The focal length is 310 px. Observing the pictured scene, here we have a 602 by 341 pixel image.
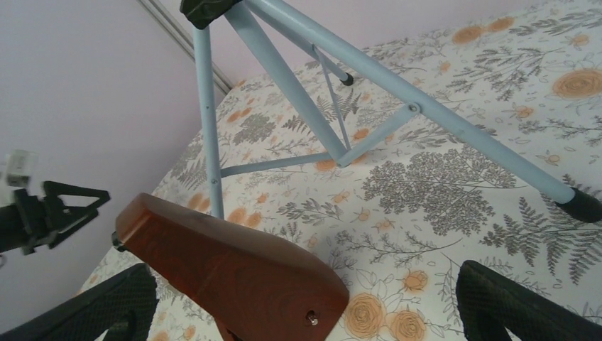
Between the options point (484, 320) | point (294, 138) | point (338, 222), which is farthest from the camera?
point (294, 138)

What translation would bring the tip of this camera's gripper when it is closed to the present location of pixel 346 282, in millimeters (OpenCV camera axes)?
(42, 75, 209)

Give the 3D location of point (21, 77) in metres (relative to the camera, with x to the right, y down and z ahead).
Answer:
(-0.537, -0.183, 0.579)

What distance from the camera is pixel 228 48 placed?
0.761m

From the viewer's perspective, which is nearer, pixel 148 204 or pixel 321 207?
pixel 148 204

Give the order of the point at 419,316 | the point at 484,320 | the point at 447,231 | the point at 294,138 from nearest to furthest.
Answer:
the point at 484,320 → the point at 419,316 → the point at 447,231 → the point at 294,138

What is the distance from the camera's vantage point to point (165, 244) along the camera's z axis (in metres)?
0.190

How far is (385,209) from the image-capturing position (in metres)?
0.331

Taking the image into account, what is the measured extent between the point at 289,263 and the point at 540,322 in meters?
0.201

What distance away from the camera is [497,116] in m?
0.323

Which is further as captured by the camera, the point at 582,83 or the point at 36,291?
the point at 36,291

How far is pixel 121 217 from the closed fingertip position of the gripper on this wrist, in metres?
0.162

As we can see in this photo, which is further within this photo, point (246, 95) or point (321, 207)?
point (246, 95)

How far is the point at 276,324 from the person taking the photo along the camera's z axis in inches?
9.63

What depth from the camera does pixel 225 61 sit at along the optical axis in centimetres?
81.4

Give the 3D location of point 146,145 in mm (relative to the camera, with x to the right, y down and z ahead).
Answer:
(-383, -69, 747)

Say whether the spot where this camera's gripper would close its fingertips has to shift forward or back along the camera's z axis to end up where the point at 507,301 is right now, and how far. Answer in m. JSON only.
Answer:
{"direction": "back", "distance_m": 0.024}

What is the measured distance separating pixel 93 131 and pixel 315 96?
498 mm

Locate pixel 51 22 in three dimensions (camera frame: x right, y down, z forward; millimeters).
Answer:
(-502, -302, 605)

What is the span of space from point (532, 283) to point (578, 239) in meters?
0.047

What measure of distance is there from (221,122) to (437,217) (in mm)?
581

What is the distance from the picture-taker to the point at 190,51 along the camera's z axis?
79.9 centimetres

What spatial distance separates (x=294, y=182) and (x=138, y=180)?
0.485 metres

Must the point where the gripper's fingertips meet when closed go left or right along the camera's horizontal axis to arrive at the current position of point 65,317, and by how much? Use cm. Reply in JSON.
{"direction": "left", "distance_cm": 5.1}

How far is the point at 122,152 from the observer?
709 mm

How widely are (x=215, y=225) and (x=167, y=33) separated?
0.721m

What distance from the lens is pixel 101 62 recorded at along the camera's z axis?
2.193 ft
